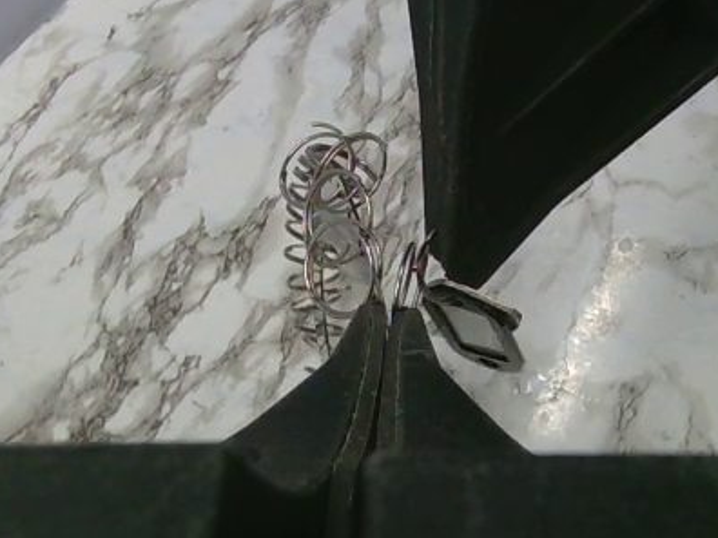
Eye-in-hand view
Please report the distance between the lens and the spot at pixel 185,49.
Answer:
That's 0.596 m.
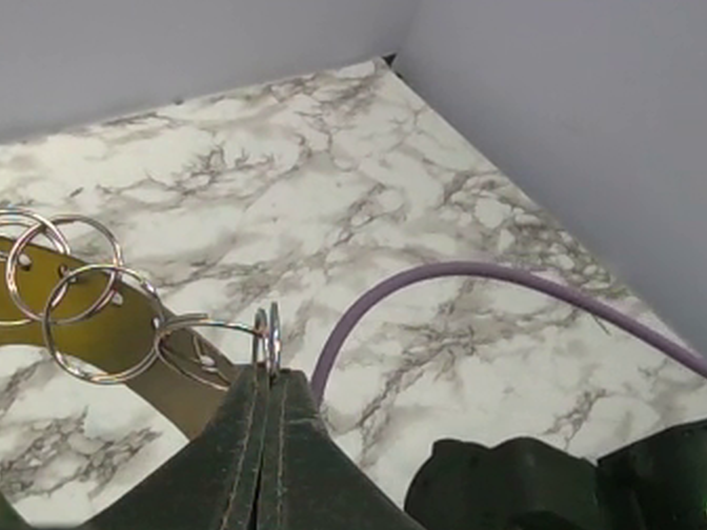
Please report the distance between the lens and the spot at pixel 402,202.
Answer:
That's 0.898 m.
